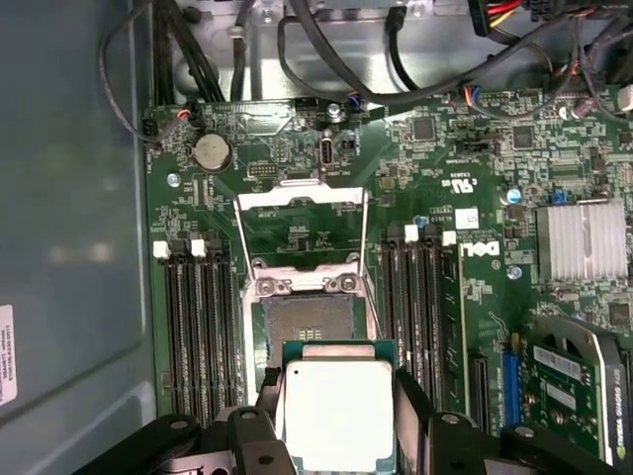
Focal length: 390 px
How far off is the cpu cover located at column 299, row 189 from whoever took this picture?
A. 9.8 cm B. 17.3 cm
B
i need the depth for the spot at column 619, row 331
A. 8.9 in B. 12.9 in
A
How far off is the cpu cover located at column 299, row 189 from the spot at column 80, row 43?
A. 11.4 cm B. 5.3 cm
A
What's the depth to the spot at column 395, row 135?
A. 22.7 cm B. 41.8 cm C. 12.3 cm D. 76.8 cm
A
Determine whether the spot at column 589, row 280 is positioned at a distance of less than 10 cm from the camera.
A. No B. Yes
A
